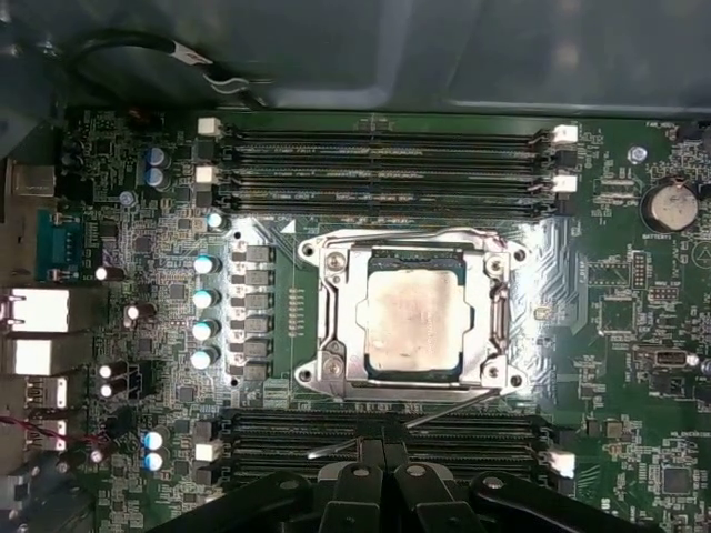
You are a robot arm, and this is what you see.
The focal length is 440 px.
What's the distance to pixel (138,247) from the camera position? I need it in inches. 8 in
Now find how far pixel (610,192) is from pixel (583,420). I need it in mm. 104 mm
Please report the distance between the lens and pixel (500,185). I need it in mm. 195 mm
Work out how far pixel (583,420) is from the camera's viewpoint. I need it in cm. 20 cm
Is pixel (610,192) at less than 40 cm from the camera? Yes
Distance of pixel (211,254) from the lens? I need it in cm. 20 cm
